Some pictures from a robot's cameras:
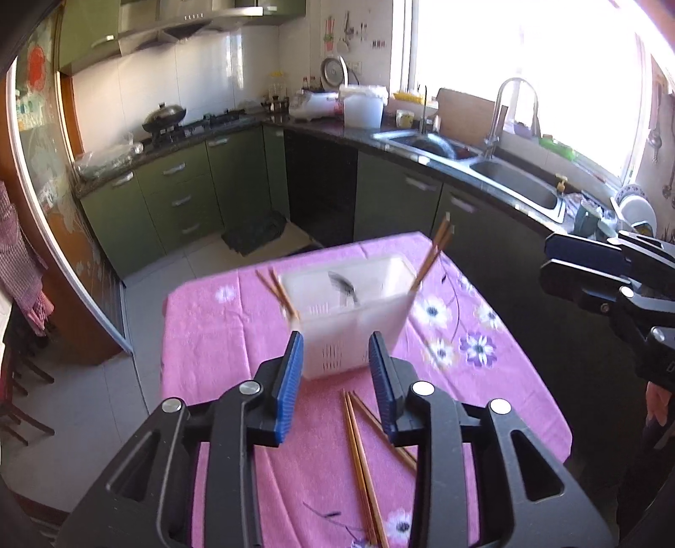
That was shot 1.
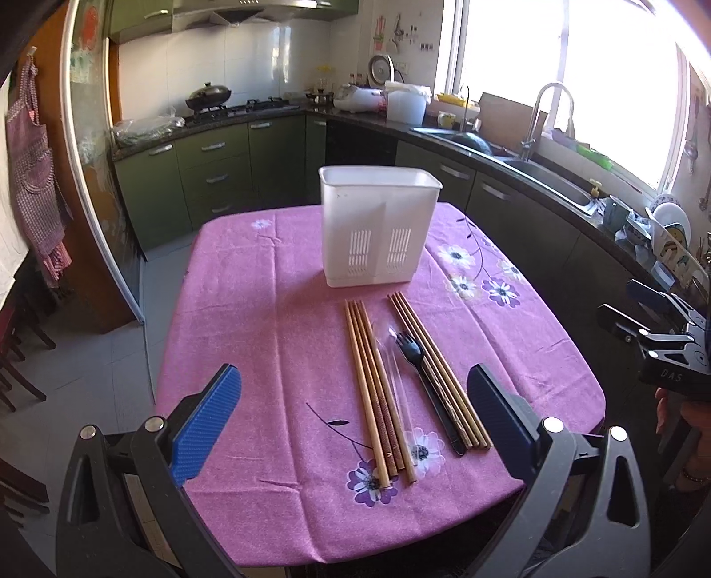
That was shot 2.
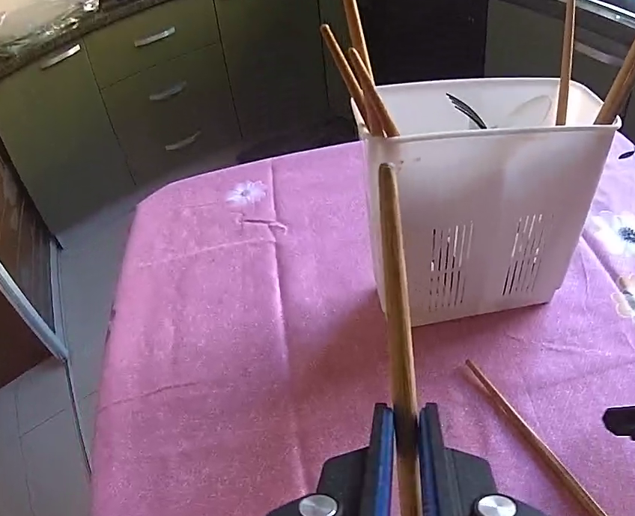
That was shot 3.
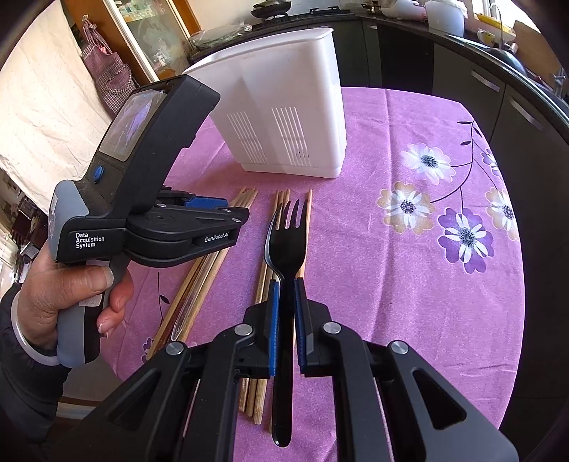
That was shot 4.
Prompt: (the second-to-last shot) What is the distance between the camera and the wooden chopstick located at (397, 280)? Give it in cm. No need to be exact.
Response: 13

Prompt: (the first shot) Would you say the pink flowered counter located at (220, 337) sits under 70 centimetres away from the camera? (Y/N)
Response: Y.

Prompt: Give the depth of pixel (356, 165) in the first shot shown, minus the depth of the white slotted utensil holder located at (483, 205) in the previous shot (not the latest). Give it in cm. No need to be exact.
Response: 79

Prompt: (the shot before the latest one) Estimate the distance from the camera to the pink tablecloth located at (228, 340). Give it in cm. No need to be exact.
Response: 34

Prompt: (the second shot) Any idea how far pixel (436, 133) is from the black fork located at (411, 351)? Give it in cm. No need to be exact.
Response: 114

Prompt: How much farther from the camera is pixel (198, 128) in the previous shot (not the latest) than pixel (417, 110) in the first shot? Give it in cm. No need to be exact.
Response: 59

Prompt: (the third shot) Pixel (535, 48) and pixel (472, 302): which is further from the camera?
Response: pixel (535, 48)

